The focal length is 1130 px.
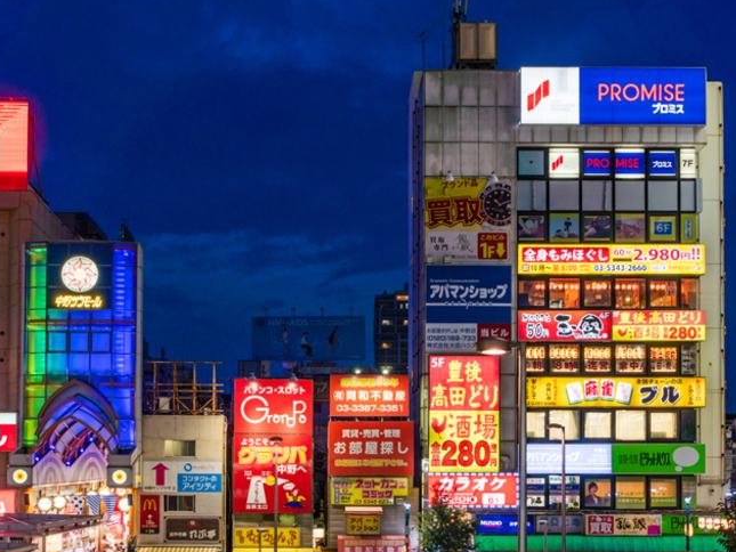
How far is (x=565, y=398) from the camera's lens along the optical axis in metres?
58.2

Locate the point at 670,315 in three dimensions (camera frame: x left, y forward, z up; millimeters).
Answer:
(-15178, 58285, -1992)

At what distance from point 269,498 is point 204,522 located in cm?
347

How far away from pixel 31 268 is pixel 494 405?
2385 cm

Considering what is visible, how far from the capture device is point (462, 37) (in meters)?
63.1

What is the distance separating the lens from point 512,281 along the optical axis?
58184 millimetres

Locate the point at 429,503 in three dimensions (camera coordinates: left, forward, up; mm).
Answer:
(-3002, 55663, -11149)

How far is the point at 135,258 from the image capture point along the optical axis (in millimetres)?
55183

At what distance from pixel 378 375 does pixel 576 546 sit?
1283 centimetres

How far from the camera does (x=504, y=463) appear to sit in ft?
190

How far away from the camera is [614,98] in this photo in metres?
59.2

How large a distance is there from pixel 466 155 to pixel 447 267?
598 cm

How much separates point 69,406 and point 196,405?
282 inches

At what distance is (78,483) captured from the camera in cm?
5355

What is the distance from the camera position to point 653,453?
5827 centimetres

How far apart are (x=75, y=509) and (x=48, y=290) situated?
10.6 meters

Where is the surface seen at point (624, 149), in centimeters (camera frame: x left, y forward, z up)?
(-1323, 5977, 651)

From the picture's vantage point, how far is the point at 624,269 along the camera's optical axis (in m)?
58.3
